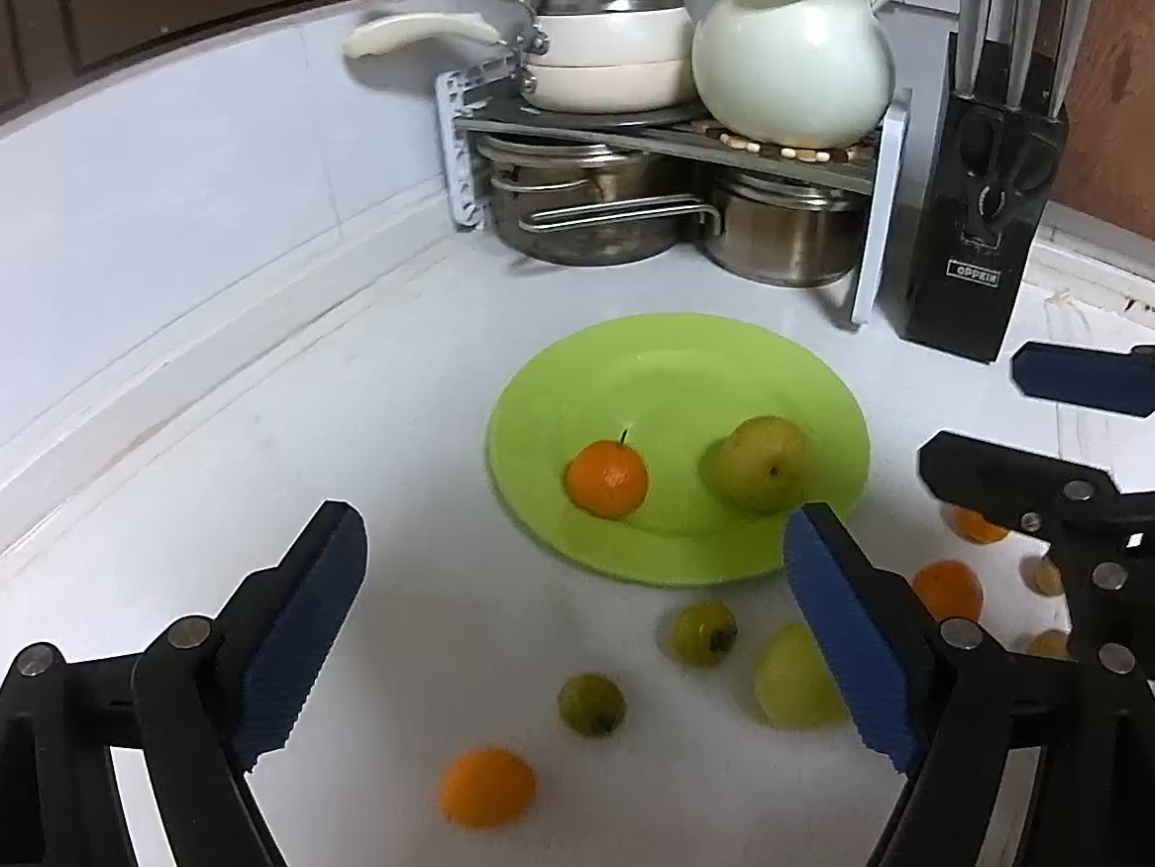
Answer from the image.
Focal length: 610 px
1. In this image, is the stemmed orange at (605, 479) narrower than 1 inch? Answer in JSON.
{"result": false}
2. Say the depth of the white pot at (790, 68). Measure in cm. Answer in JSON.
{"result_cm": 35.5}
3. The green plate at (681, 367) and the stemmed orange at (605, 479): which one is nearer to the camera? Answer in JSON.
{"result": "stemmed orange"}
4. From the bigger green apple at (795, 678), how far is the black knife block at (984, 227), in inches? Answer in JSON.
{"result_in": 13.1}
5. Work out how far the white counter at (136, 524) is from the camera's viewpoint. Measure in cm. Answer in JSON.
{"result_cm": 31.0}
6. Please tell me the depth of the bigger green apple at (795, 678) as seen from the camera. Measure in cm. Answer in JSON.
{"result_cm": 19.6}
